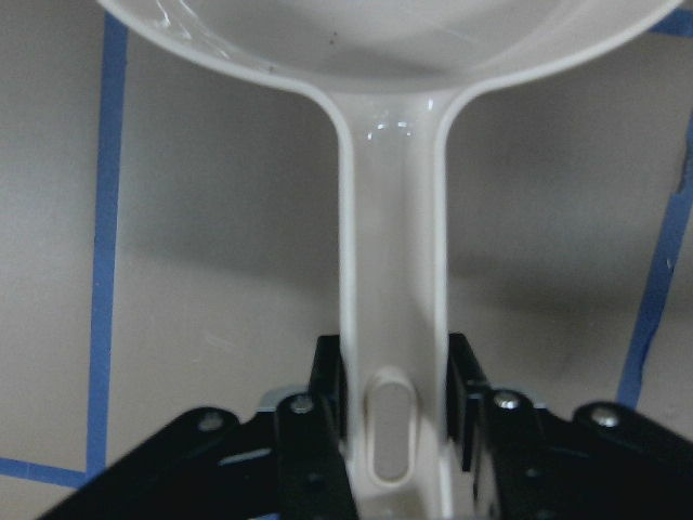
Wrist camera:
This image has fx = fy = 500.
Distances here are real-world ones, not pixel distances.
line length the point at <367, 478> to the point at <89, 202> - 6.6 inches.
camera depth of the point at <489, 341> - 8.6 inches.
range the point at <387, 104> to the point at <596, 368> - 5.8 inches.
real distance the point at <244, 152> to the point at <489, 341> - 5.3 inches.
